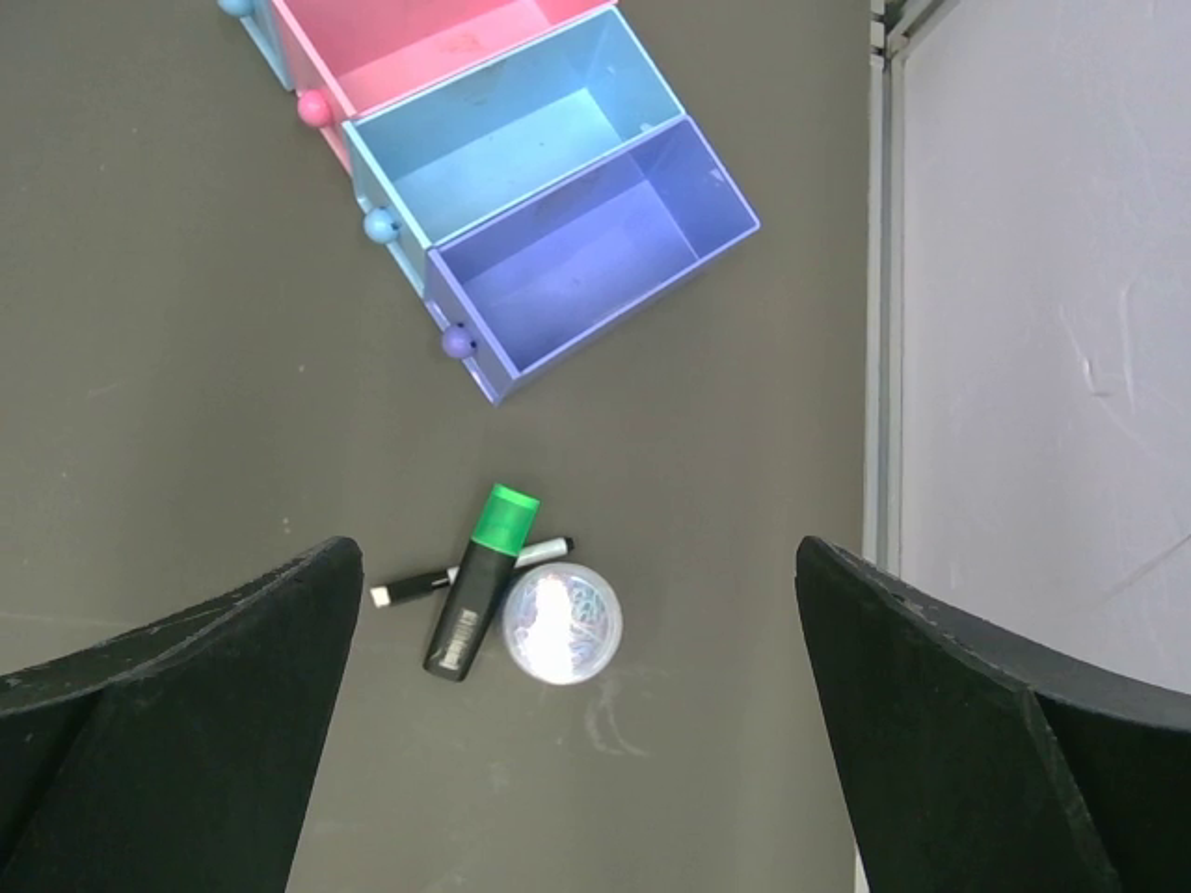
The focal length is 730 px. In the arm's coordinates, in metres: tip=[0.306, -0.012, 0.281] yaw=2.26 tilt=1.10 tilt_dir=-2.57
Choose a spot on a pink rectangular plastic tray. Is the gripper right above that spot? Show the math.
Pink rectangular plastic tray: at (361, 54)
Spot straight below the gripper: (476, 588)
Gap right in the picture ≈ -0.078 m
Gap up in the picture ≈ 0.306 m
Picture right, in the arm's axes = (cos(yaw), sin(yaw)) = (cos(2.26), sin(2.26)) = (-0.636, 0.772)
Picture up, in the arm's axes = (-sin(yaw), cos(yaw)) = (-0.772, -0.636)
Move = gap right * picture right + gap up * picture up = -0.078 * (-0.636, 0.772) + 0.306 * (-0.772, -0.636) = (-0.187, -0.255) m
Target = tip + move = (0.306, -0.012) + (-0.187, -0.255) = (0.119, -0.267) m
Length of the move = sqrt((-0.187)^2 + (-0.255)^2) = 0.316 m
Lined up (within 0.02 m)? 0.316 >= 0.02, so no
